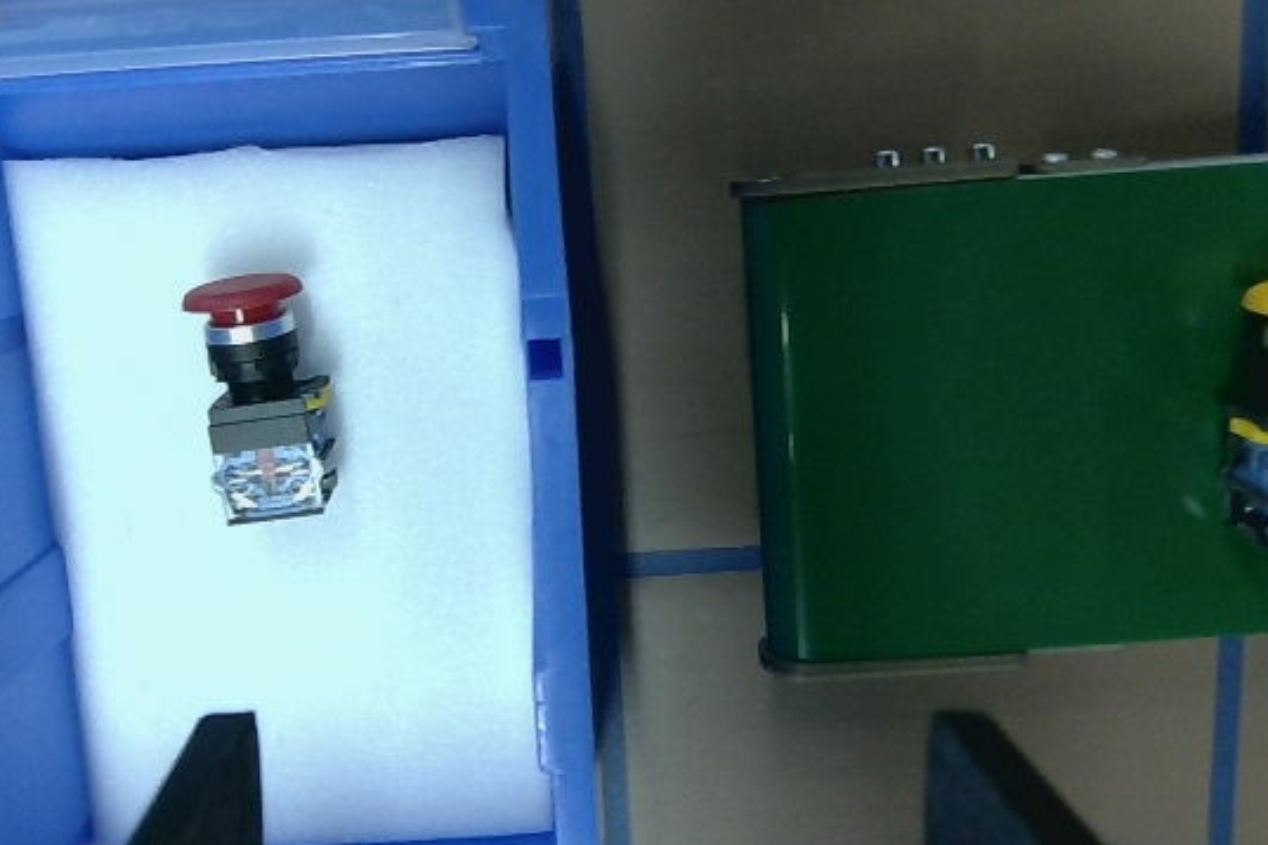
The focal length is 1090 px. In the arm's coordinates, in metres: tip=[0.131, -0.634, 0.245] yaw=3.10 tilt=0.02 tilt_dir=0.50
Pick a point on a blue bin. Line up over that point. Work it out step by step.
Blue bin: pixel (560, 477)
Spot straight below the gripper: (580, 519)
Gap right in the picture ≈ -0.004 m
Gap up in the picture ≈ 0.011 m
Picture right, in the arm's axes = (cos(yaw), sin(yaw)) = (cos(3.10), sin(3.10)) = (-0.999, 0.042)
Picture up, in the arm's axes = (-sin(yaw), cos(yaw)) = (-0.042, -0.999)
Move = gap right · picture right + gap up · picture up = -0.004 · (-0.999, 0.042) + 0.011 · (-0.042, -0.999) = (0.004, -0.011) m
New position = tip + move = (0.131, -0.634) + (0.004, -0.011) = (0.135, -0.645) m
Length of the move = √(0.004² + (-0.011)²) = 0.012 m
Lined up already (within 0.02 m)? 0.012 < 0.02, so yes
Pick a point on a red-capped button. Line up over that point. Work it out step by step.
Red-capped button: pixel (268, 397)
Spot straight below the gripper: (580, 519)
Gap right in the picture ≈ -0.098 m
Gap up in the picture ≈ 0.018 m
Picture right, in the arm's axes = (cos(yaw), sin(yaw)) = (cos(3.10), sin(3.10)) = (-0.999, 0.042)
Picture up, in the arm's axes = (-sin(yaw), cos(yaw)) = (-0.042, -0.999)
Move = gap right · picture right + gap up · picture up = -0.098 · (-0.999, 0.042) + 0.018 · (-0.042, -0.999) = (0.097, -0.022) m
New position = tip + move = (0.131, -0.634) + (0.097, -0.022) = (0.228, -0.656) m
Length of the move = √(0.097² + (-0.022)²) = 0.099 m
Lined up already (within 0.02 m)? 0.099 ≥ 0.02, so no
